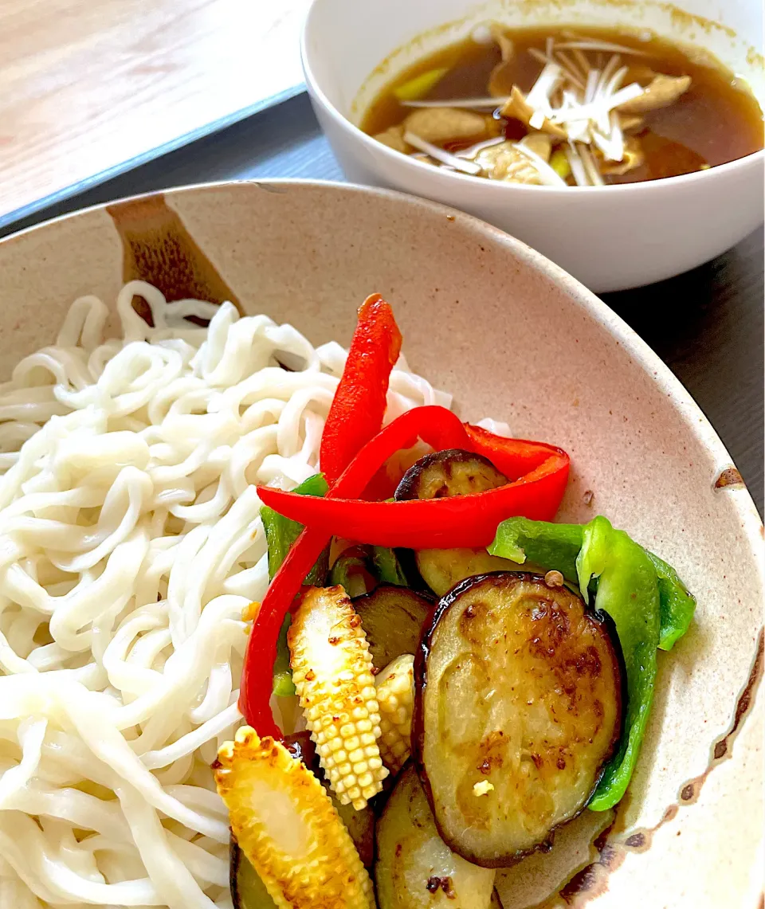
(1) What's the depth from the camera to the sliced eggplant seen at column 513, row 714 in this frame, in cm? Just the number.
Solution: 26
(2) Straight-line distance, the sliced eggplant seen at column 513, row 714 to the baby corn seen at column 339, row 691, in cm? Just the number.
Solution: 4
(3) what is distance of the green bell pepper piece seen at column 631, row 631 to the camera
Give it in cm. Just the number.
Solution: 28
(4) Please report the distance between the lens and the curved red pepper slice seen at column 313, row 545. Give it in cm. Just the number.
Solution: 29
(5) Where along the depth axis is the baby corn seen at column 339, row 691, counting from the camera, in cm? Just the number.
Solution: 27
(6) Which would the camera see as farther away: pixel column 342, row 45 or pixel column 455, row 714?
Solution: pixel column 342, row 45
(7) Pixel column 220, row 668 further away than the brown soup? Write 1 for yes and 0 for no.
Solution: 0
